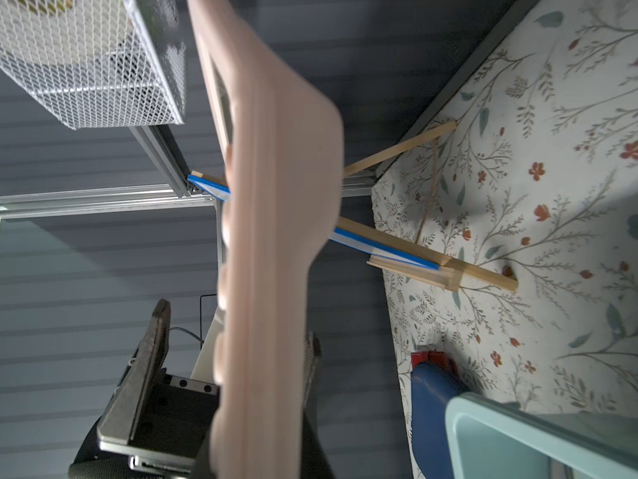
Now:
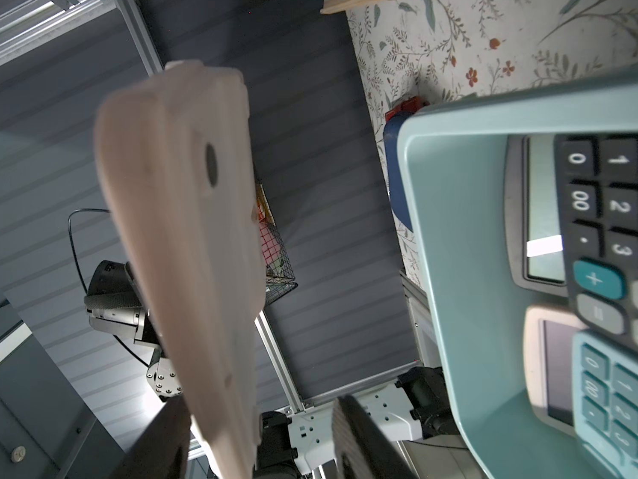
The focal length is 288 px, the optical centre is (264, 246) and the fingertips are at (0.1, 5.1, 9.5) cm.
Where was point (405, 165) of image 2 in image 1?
[453, 436]
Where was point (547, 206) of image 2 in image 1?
out of view
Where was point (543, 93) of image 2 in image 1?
[595, 448]
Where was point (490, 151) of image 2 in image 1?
[532, 458]
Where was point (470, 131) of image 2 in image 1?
[522, 440]
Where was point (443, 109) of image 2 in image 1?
[497, 408]
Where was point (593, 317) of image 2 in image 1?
out of view
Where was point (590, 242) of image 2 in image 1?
out of view
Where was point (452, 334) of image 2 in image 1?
out of view
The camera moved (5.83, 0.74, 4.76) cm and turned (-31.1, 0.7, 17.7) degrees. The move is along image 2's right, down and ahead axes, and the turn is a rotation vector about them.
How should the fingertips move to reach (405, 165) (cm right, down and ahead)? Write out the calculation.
Match in image 1: (453, 436)
Lens distortion: small
Corrected for the turn = (453, 436) rotated by (31.1, -0.7, -17.7) degrees = (445, 205)
Shift in x = 445 - 405 = 40 px
Pixels from centre = 445 - 264 = 181 px
Depth = (focal length * move right - pixels from centre * move ahead) / shift = (288 * 5.83 - 181 * 4.76) / 40 = (1679.04 - 861.56) / 40 = 817.48 / 40 = 20.4 cm
Right of the camera ≈ 10.0 cm
Down from the camera ≈ -5.3 cm
Offset = (right, down, depth) - fingertips = (10.0, -5.3, 20.4) - (0.1, 5.1, 9.5) = (9.9, -10.4, 10.9) cm
Would closing now pinch that exact spot? no
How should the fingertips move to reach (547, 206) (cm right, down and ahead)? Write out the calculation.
Match in image 1: out of view, so can't triangulate
Estimated depth ≈ 17.7 cm
Right of the camera ≈ 17.5 cm
Down from the camera ≈ -2.3 cm
Offset = (right, down, depth) - fingertips = (17.5, -2.3, 17.7) - (0.1, 5.1, 9.5) = (17.4, -7.4, 8.2) cm
Would closing now pinch that exact spot? no
